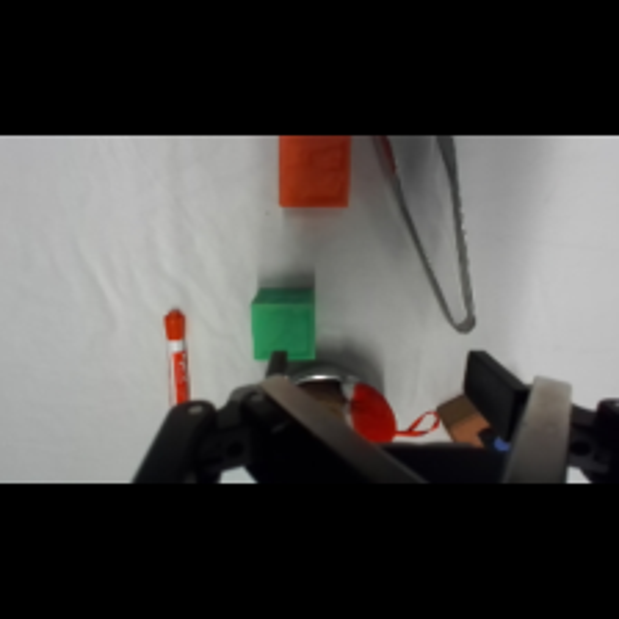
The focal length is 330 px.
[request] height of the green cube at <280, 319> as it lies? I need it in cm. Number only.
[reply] 5.2
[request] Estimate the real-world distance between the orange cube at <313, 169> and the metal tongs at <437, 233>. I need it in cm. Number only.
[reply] 14.1
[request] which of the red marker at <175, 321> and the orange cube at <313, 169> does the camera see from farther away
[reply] red marker
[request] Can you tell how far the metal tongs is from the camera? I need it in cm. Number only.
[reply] 32.5
